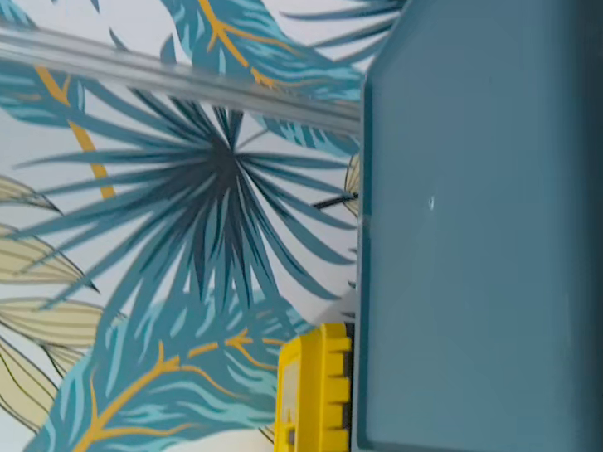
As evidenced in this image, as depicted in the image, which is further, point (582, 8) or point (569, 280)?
point (582, 8)

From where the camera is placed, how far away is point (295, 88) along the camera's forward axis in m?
0.92

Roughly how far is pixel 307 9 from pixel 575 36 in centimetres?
64.0

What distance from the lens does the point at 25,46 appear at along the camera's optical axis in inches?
34.89

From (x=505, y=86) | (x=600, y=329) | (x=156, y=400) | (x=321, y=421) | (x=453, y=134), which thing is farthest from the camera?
(x=156, y=400)

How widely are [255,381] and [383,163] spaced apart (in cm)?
58.8

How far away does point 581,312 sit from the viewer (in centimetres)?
12.7

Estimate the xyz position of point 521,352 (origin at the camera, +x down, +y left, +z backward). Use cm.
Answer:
(3.3, -6.2, -14.9)

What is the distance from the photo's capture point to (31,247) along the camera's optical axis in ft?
2.72

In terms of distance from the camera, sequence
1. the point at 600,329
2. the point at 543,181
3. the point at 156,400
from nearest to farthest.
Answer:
the point at 600,329 < the point at 543,181 < the point at 156,400

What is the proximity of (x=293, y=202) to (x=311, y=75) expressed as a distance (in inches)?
7.01

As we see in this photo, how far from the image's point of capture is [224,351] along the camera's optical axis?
0.83 meters

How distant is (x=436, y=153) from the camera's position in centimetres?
23.2

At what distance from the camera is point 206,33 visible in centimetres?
83.5

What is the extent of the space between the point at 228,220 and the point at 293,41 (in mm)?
251

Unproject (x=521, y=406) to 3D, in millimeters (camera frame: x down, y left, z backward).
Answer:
(47, -61, -145)

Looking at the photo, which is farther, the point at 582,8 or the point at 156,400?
the point at 156,400

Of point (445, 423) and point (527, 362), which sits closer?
point (527, 362)

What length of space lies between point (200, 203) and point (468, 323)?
72.7 cm

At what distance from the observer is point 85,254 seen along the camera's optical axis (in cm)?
83.6

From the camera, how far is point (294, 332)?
2.816 ft

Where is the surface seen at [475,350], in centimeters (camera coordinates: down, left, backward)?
(3.8, -5.7, -17.8)

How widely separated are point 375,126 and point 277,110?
0.64 metres
